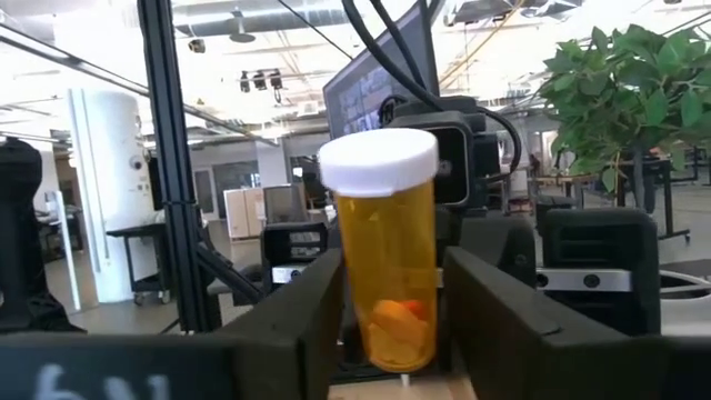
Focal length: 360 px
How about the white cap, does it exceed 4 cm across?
No.
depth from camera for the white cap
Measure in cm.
7.4 cm.
